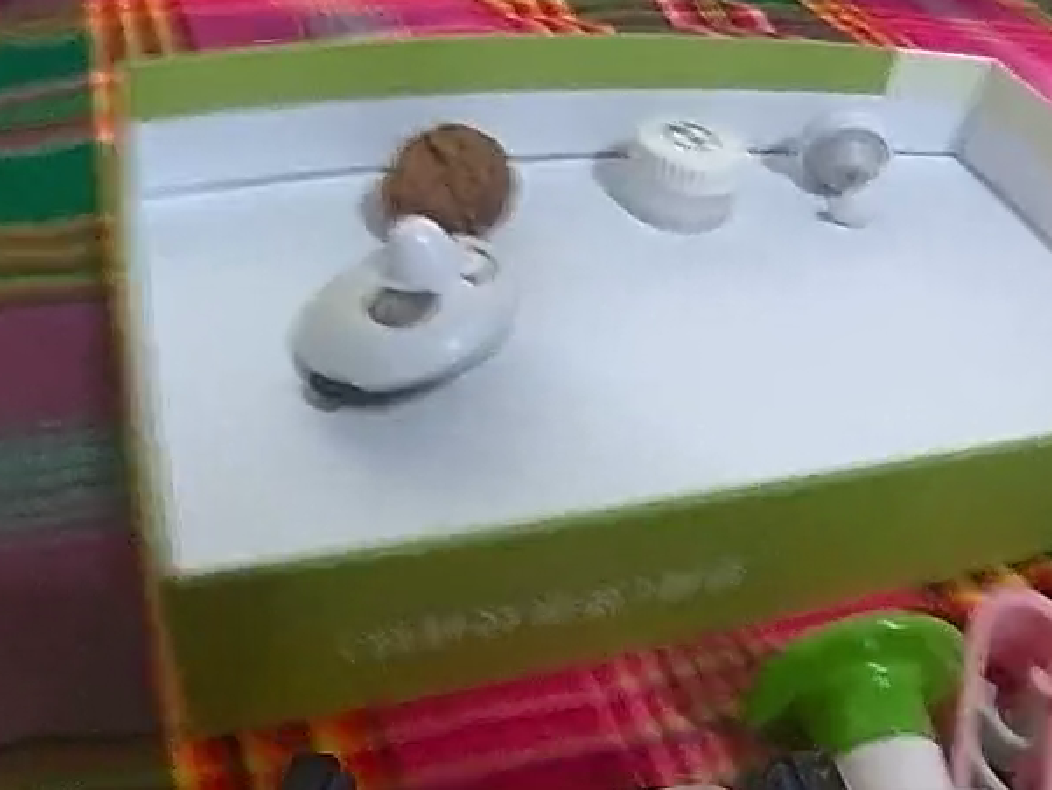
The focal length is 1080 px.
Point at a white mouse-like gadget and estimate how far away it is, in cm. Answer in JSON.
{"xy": [406, 333], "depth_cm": 17.8}
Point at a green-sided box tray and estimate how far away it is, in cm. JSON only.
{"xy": [704, 587], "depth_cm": 15.5}
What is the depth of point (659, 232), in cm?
24.6
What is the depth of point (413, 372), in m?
0.18
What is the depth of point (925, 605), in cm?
17.9
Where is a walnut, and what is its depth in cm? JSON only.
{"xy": [450, 179], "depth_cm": 21.2}
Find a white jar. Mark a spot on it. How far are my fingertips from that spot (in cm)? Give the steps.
Where the fingertips would meet: pixel (558, 787), depth ≈ 13.1 cm
White jar: pixel (673, 170), depth ≈ 23.5 cm
Ahead = object depth - fingertip depth = 23.5 - 13.1 = 10.4 cm
Right of the fingertips ≈ 2.6 cm
Down from the fingertips ≈ -11.0 cm
Straight-line distance = √(ahead² + right² + down²) = √(10.4² + 2.6² + (-11.0)²) = 15.4 cm
